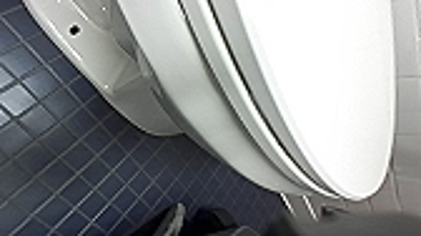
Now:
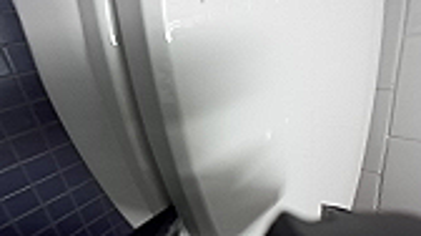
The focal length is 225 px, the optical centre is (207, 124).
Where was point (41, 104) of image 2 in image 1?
[108, 121]
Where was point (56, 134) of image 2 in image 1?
[127, 140]
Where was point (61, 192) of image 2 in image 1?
[148, 183]
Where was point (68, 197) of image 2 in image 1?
[154, 186]
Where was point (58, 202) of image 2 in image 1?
[149, 191]
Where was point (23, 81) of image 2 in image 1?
[89, 108]
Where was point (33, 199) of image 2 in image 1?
[131, 195]
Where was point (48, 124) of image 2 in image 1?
[119, 134]
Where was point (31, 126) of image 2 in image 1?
[108, 141]
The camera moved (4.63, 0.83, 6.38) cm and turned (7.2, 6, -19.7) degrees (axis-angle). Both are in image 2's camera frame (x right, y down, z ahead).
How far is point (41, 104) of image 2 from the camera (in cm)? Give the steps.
Match in image 1: (108, 121)
Lens distortion: small
Corrected for the turn = (108, 121) rotated by (-7.2, -6, 19.7) degrees = (82, 110)
Parallax in x = 82 − 41 = 41 px
Pixels from centre = 82 − 207 = -125 px
Depth = (focal length × move right − pixels from centre × move ahead) / parallax = (225 × 4.63 − (-125) × 6.38) / 41 = (1041.75 − (-797.5)) / 41 = 1839.25 / 41 = 44.9 cm
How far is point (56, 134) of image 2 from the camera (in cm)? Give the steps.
Match in image 1: (127, 140)
Lens distortion: small
Corrected for the turn = (127, 140) rotated by (-7.2, -6, 19.7) degrees = (93, 136)
Parallax in x = 93 − 56 = 37 px
Pixels from centre = 93 − 207 = -114 px
Depth = (focal length × move right − pixels from centre × move ahead) / parallax = (225 × 4.63 − (-114) × 6.38) / 37 = (1041.75 − (-727.32)) / 37 = 1769.07 / 37 = 47.8 cm
